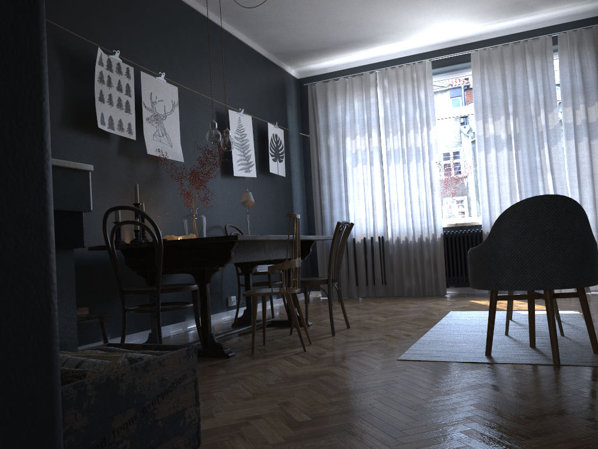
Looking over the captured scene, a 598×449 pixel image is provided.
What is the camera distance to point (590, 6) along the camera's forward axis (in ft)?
17.8

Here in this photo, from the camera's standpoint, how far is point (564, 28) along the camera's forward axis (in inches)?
224

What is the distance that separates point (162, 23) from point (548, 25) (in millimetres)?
4190

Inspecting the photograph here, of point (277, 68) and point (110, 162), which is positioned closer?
point (110, 162)

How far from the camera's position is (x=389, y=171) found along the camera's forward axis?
20.5 feet

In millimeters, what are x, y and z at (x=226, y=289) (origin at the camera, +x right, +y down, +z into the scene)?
(-707, 547, 5038)

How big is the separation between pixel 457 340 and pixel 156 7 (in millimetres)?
3555

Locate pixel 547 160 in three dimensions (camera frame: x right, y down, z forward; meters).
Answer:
(2.68, -0.78, 5.59)

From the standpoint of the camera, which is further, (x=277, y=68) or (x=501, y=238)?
(x=277, y=68)

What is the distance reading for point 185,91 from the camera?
183 inches

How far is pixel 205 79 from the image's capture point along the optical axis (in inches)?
196

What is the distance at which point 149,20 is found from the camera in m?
4.27

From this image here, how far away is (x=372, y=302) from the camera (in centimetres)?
576

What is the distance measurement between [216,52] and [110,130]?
1939mm

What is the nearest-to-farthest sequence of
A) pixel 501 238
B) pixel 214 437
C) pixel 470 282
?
pixel 214 437 → pixel 501 238 → pixel 470 282

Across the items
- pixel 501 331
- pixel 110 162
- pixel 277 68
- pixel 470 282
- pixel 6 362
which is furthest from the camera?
pixel 277 68

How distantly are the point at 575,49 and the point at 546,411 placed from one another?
495 cm

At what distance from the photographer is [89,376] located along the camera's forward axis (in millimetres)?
1304

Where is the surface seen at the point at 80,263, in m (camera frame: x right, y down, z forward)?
(-1.45, 0.21, 3.44)

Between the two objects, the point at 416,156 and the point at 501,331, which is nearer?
the point at 501,331

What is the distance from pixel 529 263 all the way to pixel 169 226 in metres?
2.85

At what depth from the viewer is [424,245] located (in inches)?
239

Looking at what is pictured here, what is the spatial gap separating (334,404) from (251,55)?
4.72 metres
